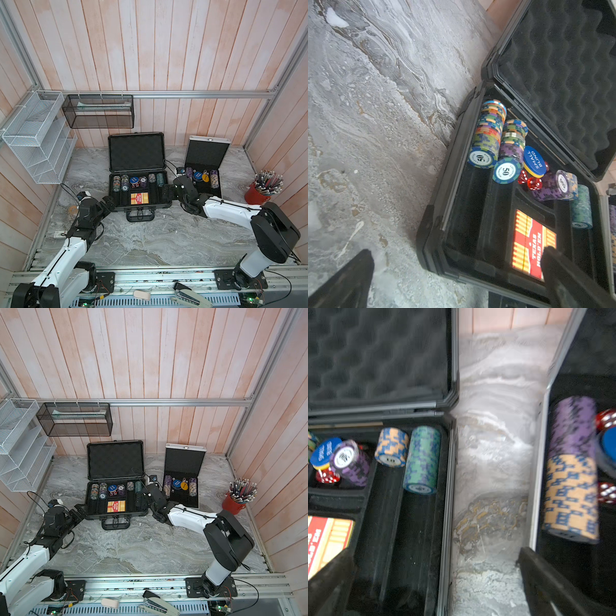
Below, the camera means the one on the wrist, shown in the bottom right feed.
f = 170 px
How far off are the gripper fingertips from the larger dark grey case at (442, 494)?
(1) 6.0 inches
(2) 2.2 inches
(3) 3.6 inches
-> (3)
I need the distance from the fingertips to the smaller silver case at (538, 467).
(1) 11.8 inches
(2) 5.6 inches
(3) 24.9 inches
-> (2)
